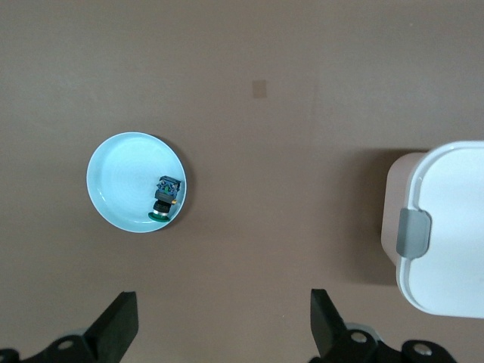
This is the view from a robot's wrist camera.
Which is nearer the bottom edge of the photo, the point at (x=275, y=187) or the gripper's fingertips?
the gripper's fingertips
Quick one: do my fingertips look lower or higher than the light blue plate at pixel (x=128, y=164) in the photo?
lower
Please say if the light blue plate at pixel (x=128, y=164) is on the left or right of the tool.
left
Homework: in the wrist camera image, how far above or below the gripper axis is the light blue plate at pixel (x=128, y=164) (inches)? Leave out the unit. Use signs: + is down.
-2.6
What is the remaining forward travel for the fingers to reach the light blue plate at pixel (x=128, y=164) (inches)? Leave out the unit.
15.0
